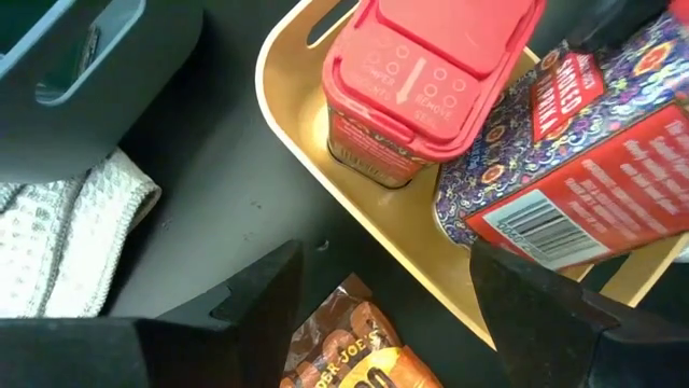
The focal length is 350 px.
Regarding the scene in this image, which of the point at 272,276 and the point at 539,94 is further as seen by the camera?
the point at 539,94

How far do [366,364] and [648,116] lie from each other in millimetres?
141

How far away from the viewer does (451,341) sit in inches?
6.91

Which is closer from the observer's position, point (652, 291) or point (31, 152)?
point (31, 152)

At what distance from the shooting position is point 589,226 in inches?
3.86

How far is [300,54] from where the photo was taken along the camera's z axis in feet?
0.453

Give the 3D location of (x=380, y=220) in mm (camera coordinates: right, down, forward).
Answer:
(16, 11, 175)

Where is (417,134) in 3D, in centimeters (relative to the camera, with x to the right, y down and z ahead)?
(2.0, -1.8, 9.9)

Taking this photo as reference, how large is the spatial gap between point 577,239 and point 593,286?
4.17 inches

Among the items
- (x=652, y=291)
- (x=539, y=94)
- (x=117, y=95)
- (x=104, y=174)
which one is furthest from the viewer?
(x=652, y=291)

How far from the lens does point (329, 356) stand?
0.536 ft

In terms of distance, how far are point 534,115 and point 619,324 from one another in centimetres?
7.2

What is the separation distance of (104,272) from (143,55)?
0.097 meters

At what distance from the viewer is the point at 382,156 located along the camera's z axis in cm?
12.4

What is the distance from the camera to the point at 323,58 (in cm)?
15.1

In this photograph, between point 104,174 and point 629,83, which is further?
point 104,174

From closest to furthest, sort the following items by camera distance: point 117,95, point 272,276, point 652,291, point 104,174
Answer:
1. point 272,276
2. point 117,95
3. point 104,174
4. point 652,291

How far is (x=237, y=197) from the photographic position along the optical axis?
17.5 cm

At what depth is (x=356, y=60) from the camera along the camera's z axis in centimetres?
9.7

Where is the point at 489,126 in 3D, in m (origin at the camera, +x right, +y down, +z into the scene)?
(0.053, -0.027, 0.130)

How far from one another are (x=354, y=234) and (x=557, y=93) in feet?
0.348

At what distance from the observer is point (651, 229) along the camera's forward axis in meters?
0.090

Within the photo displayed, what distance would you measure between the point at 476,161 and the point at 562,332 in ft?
0.235
